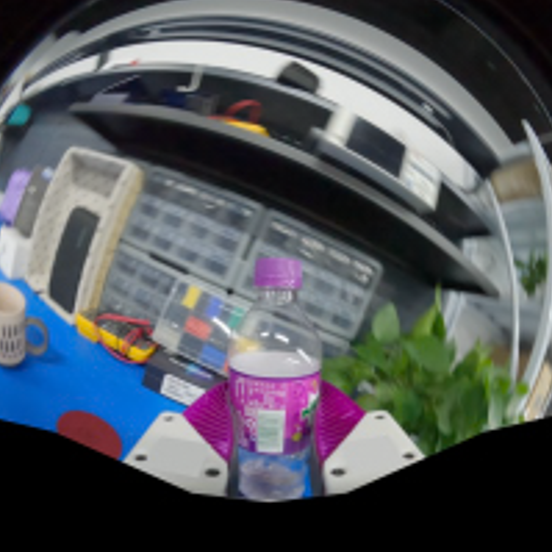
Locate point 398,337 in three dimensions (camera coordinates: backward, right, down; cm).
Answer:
(-35.3, 20.0, 9.8)

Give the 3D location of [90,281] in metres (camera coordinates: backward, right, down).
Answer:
(-0.377, -0.369, 0.008)

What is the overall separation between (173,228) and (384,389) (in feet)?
1.542

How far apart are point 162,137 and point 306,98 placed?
13.06 inches

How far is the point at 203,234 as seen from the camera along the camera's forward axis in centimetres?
46.6

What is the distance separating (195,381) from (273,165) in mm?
388

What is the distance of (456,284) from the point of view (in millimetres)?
509

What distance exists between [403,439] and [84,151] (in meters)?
0.648

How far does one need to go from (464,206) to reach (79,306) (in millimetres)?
959

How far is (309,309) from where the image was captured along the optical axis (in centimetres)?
48.9

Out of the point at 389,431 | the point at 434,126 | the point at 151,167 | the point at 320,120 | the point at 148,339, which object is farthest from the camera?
the point at 434,126

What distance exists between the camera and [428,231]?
0.364 m

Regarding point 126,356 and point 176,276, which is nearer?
point 126,356

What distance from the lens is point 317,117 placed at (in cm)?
49.0

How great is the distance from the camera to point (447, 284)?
1.818ft

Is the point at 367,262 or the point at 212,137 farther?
the point at 367,262

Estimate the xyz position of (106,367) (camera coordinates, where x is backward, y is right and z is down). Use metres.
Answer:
(-0.315, -0.287, 0.154)

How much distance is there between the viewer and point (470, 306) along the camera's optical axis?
706mm

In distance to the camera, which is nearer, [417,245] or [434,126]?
[417,245]

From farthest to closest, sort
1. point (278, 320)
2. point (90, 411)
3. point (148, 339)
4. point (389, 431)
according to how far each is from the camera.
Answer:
1. point (148, 339)
2. point (90, 411)
3. point (278, 320)
4. point (389, 431)

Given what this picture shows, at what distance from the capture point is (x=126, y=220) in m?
0.439

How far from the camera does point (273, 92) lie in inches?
17.61

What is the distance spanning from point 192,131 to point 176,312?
32.8 cm
